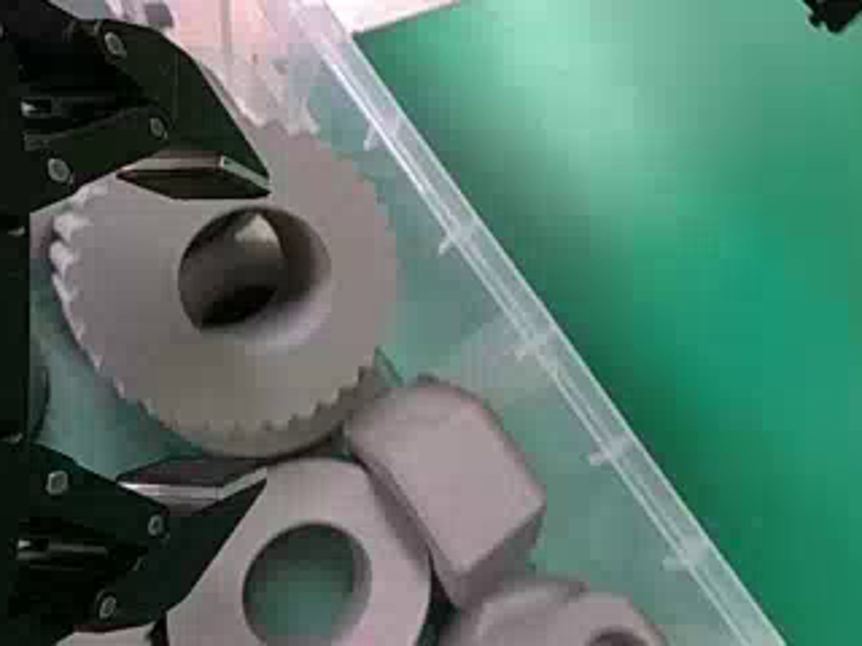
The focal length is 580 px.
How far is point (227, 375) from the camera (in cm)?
19.1
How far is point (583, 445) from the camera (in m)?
0.22
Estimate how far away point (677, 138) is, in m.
0.46
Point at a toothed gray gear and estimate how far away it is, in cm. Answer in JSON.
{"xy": [238, 383], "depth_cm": 19.3}
